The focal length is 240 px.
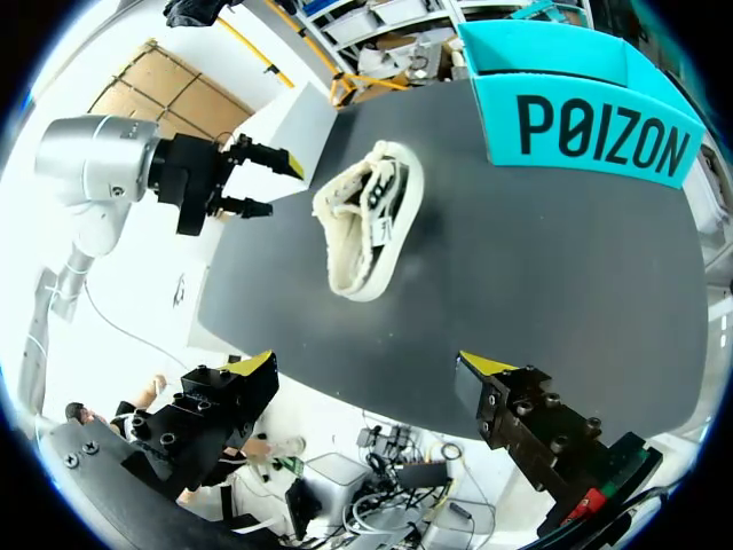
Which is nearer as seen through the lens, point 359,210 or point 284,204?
point 359,210

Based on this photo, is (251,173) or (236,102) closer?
(251,173)

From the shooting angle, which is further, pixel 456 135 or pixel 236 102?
pixel 236 102

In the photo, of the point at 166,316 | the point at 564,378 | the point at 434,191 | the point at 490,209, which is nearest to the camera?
the point at 564,378

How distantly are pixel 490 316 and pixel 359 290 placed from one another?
0.17 m

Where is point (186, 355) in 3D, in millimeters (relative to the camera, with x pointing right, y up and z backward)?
(-1237, -568, -1230)

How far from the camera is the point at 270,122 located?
595 mm

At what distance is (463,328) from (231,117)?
177.7cm

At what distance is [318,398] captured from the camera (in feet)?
3.78

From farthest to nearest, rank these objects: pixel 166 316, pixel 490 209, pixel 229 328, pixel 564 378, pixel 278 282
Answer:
pixel 166 316, pixel 229 328, pixel 278 282, pixel 490 209, pixel 564 378

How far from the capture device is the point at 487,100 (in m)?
0.20

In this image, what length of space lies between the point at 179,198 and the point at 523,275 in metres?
0.41

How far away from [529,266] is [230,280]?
63.9 centimetres

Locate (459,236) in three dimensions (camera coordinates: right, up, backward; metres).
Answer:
(0.121, 0.047, -0.303)

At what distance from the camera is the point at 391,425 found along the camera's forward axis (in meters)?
0.84

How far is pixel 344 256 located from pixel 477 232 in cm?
18.3

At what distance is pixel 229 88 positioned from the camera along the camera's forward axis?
1.11 meters

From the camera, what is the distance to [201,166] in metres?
0.19

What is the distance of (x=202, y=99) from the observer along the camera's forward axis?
3.197 feet

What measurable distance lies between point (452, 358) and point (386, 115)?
0.51 m

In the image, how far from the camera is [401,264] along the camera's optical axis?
33.3cm

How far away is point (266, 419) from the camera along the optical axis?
130.8 centimetres

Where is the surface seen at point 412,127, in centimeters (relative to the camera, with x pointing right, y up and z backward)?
(8.9, 28.8, -41.7)
